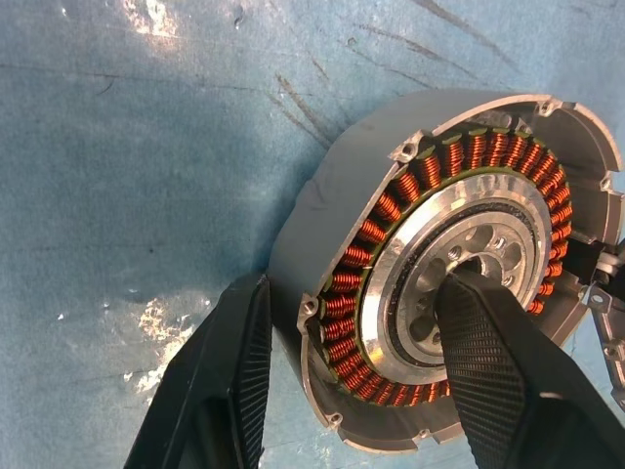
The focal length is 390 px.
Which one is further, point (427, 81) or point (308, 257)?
point (427, 81)

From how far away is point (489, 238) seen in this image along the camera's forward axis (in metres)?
0.099

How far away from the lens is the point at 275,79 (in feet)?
0.299

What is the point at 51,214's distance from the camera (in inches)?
3.20

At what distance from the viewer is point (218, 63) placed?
85mm

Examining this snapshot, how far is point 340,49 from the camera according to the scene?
9.5cm

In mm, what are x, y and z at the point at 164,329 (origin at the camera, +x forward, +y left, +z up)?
(100, 38, -25)

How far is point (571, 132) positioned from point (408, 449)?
0.332 ft

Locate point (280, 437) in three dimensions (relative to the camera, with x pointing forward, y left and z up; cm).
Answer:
(12.9, 1.0, -6.9)

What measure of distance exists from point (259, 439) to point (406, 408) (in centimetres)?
5.6

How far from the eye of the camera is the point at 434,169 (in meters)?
0.085

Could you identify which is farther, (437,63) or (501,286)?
(437,63)

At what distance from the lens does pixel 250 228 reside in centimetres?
9.9

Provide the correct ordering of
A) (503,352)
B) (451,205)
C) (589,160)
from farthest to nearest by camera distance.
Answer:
(589,160), (451,205), (503,352)

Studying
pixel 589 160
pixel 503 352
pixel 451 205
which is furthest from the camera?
pixel 589 160

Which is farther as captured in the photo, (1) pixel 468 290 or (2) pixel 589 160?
(2) pixel 589 160

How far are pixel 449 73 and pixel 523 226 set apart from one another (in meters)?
0.048

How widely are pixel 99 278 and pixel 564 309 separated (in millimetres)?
144

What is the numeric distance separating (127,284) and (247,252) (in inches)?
1.20

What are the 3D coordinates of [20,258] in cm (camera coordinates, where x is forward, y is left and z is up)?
(8.2, 6.3, -0.5)

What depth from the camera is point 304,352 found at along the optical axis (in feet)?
0.283

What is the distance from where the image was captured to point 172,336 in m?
0.102

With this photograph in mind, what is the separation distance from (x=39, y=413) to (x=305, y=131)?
0.321ft
